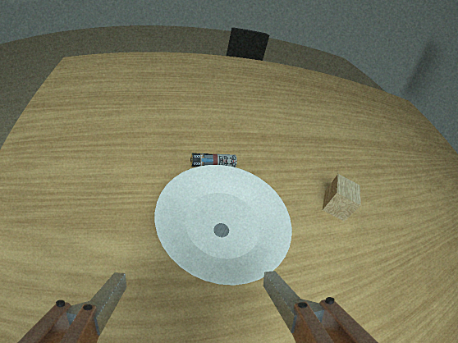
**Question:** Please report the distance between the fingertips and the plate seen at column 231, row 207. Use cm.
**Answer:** I'd put it at 19.5 cm.

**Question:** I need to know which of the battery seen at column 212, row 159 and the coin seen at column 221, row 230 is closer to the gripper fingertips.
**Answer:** The coin is the closer one.

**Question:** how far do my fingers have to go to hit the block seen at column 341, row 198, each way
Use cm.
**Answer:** The fingertips need to go 22.1 cm right, 2.8 cm up and 17.3 cm forward.

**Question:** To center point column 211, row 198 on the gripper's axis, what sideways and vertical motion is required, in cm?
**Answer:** Adjust 2.4 cm right and 2.9 cm up.

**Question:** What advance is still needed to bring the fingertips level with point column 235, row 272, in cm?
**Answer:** 11.3 cm more.

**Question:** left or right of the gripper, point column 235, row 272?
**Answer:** Point column 235, row 272? right.

